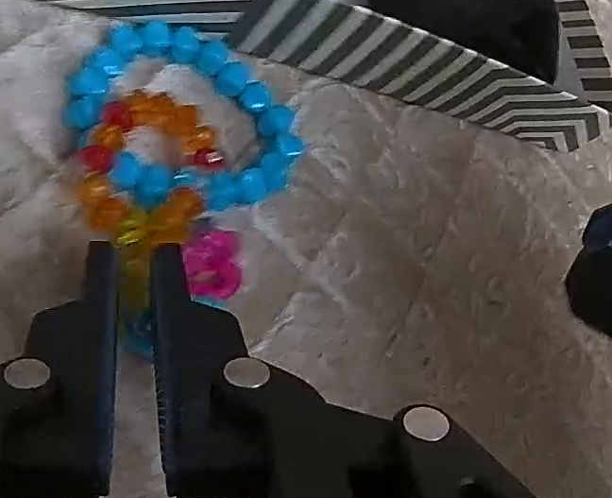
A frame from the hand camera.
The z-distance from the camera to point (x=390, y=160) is 19.7 centimeters.
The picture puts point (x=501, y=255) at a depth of 21.1 centimeters.
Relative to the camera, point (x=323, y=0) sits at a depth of 15.0 centimeters.
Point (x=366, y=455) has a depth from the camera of 7.8 centimeters.
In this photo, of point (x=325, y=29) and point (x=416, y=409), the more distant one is point (x=325, y=29).
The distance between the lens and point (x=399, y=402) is 16.7 centimeters.
